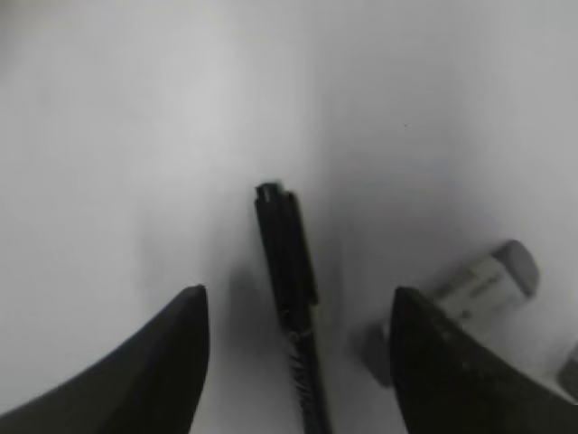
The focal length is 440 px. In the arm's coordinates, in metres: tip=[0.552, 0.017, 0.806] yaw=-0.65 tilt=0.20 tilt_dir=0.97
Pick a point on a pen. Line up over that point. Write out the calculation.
Pen: at (292, 297)
Spot straight below the gripper: (298, 291)
Error right in the picture ≈ -0.002 m
Error up in the picture ≈ -0.003 m
Picture right, in the arm's axes = (cos(yaw), sin(yaw)) = (cos(-0.65), sin(-0.65)) = (0.796, -0.605)
Picture up, in the arm's axes = (-sin(yaw), cos(yaw)) = (0.605, 0.796)
Move = error right · picture right + error up · picture up = -0.002 · (0.796, -0.605) + (-0.003) · (0.605, 0.796) = (-0.003, -0.001) m
Goal = tip + move = (0.552, 0.017) + (-0.003, -0.001) = (0.549, 0.016) m
Length of the move = √((-0.003)² + (-0.001)²) = 0.003 m
Lined up already (within 0.02 m)? 0.003 < 0.02, so yes
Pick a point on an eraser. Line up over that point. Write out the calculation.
Eraser: at (484, 282)
Spot straight below the gripper: (298, 291)
Error right in the picture ≈ 0.064 m
Error up in the picture ≈ 0.003 m
Picture right, in the arm's axes = (cos(yaw), sin(yaw)) = (cos(-0.65), sin(-0.65)) = (0.796, -0.605)
Picture up, in the arm's axes = (-sin(yaw), cos(yaw)) = (0.605, 0.796)
Move = error right · picture right + error up · picture up = 0.064 · (0.796, -0.605) + 0.003 · (0.605, 0.796) = (0.053, -0.036) m
Goal = tip + move = (0.552, 0.017) + (0.053, -0.036) = (0.605, -0.019) m
Length of the move = √(0.053² + (-0.036)²) = 0.064 m
Lined up already (within 0.02 m)? 0.064 ≥ 0.02, so no
